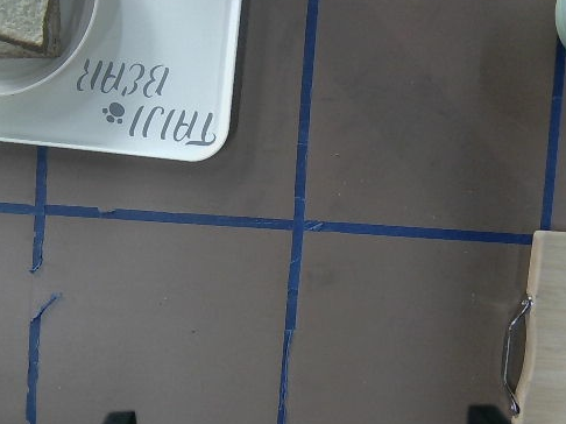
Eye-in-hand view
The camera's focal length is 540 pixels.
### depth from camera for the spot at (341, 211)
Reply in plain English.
I'd say 20.4 inches.

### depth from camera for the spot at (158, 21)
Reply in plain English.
I'd say 19.7 inches.

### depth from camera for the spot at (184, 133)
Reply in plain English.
I'd say 19.9 inches.

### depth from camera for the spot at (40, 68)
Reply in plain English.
I'd say 19.5 inches.

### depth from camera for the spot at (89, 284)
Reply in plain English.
I'd say 20.0 inches.

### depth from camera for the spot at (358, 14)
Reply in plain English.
I'd say 20.1 inches.

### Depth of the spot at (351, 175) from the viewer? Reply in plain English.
It's 20.4 inches away.

